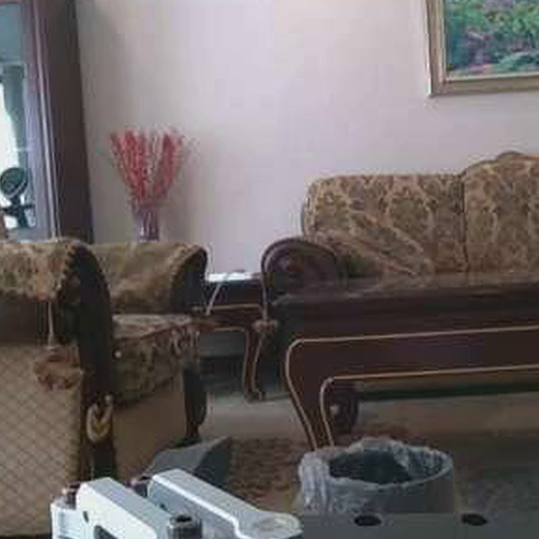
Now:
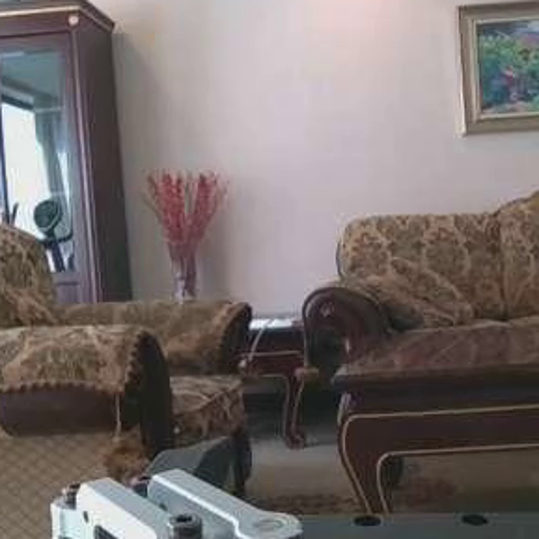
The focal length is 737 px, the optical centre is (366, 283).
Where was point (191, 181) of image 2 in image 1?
[154, 140]
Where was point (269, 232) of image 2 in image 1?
[234, 192]
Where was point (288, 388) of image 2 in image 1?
[248, 343]
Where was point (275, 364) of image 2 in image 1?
[233, 316]
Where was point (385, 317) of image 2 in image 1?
[343, 268]
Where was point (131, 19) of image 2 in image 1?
out of view
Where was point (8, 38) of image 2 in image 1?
out of view
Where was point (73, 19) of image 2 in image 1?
out of view
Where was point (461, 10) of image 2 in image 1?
out of view
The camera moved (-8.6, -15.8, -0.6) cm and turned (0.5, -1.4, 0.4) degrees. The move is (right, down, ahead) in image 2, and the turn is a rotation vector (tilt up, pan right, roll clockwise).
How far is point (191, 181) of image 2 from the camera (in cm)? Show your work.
Match in image 1: (154, 140)
Lens distortion: small
With the camera's turn undone = (154, 140) rotated by (-0.5, 1.4, -0.4) degrees = (173, 149)
Parallax in y = 149 - 181 = -32 px
Pixels from centre = 149 - 283 = -134 px
Depth = (focal length * move down - pixels from centre * move ahead) / parallax = (737 * (-15.8) - (-134) * (-0.6)) / (-32) = (-11644.6 - 80.4) / (-32) = -11725 / (-32) = 366.4 cm
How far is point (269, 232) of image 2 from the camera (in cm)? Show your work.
Match in image 1: (234, 192)
Lens distortion: small
With the camera's turn undone = (234, 192) rotated by (-0.5, 1.4, -0.4) degrees = (252, 200)
Parallax in y = 200 - 232 = -32 px
Pixels from centre = 200 - 283 = -83 px
Depth = (focal length * move down - pixels from centre * move ahead) / parallax = (737 * (-15.8) - (-83) * (-0.6)) / (-32) = (-11644.6 - 49.8) / (-32) = -11694.4 / (-32) = 365.4 cm
